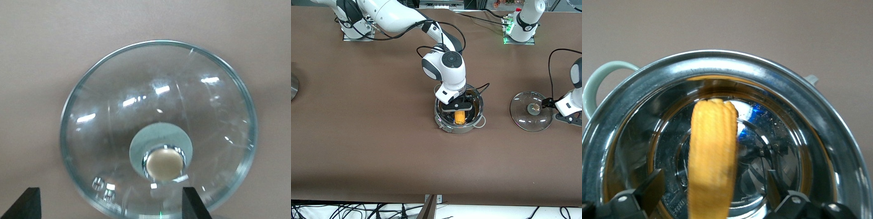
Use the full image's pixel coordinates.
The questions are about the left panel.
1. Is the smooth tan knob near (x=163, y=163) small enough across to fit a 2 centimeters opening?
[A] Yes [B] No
B
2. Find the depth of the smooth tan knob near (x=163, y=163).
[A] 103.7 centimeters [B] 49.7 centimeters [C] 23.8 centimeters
C
